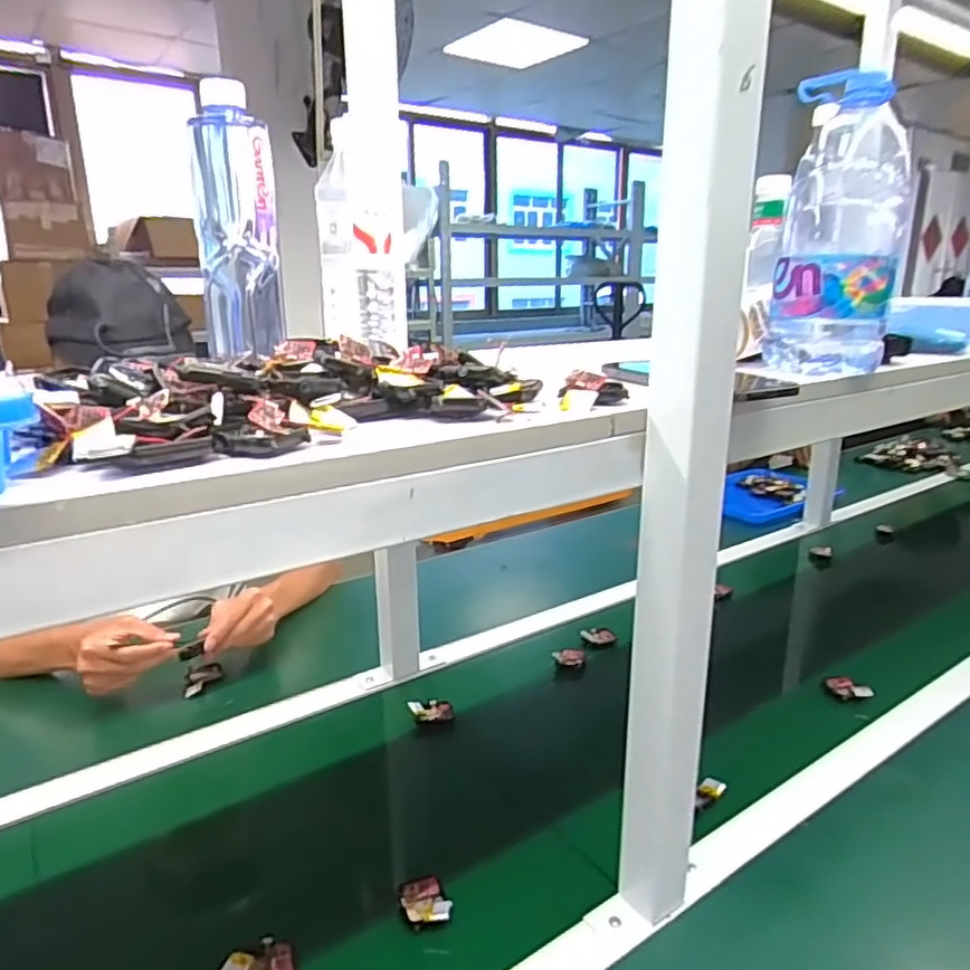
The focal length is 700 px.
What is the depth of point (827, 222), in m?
0.561
